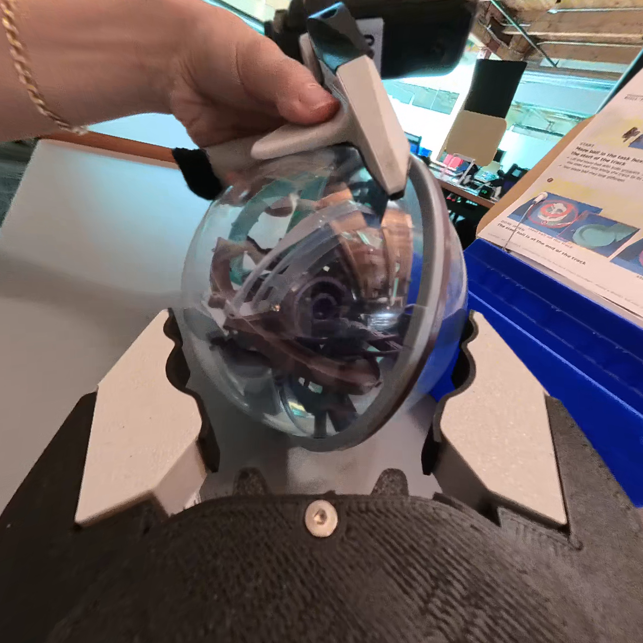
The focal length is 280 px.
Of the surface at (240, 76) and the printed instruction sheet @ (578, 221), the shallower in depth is the surface at (240, 76).
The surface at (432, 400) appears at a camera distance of 25.9cm.
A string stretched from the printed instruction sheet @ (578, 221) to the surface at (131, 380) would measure 48.8cm.
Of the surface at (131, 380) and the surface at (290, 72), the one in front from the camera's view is the surface at (131, 380).
